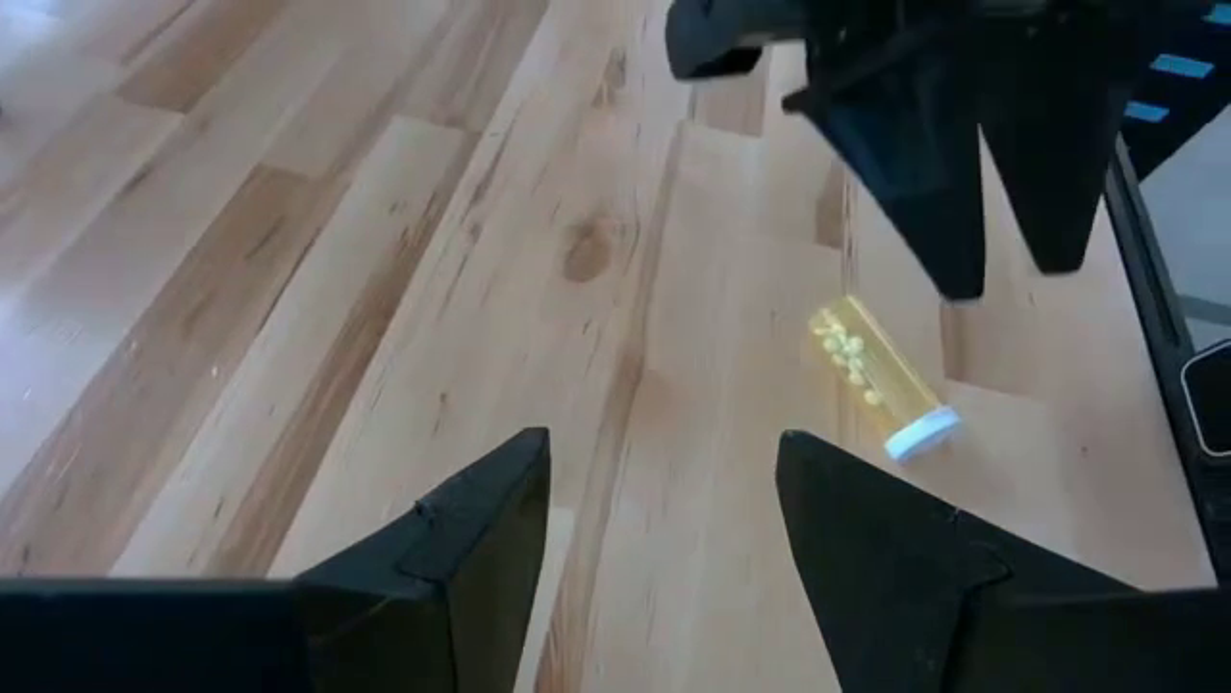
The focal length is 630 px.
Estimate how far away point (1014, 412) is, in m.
0.249
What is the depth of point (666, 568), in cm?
20.3
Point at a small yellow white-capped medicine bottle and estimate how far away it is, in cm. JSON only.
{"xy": [916, 422], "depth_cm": 22.0}
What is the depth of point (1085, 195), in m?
0.165
